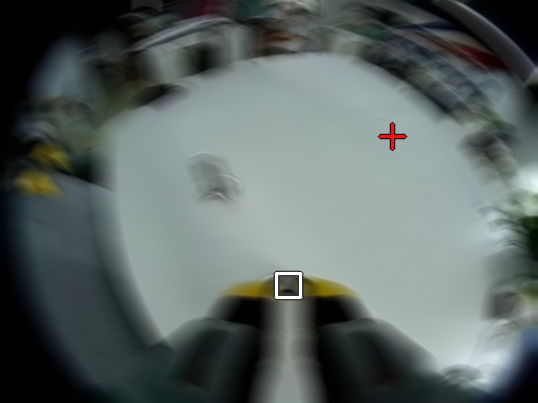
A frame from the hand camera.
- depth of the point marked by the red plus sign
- 35 centimeters
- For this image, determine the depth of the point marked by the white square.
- 13 centimeters
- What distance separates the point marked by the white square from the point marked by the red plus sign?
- 41 centimeters
